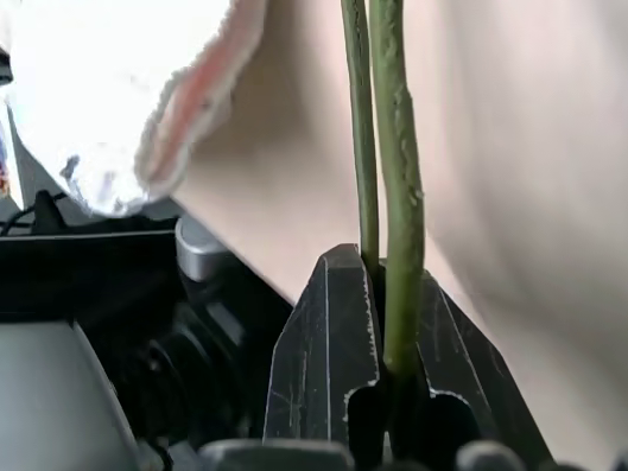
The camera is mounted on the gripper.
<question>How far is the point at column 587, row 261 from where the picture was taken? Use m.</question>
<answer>0.094 metres</answer>
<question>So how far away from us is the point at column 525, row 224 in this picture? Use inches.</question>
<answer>4.0 inches</answer>
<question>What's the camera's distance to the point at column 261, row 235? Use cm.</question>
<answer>17.1 centimetres</answer>
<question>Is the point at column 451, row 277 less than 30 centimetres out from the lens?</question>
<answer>yep</answer>
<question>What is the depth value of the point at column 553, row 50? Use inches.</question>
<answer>3.4 inches</answer>
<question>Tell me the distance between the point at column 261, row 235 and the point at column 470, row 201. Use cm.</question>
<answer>8.3 centimetres</answer>
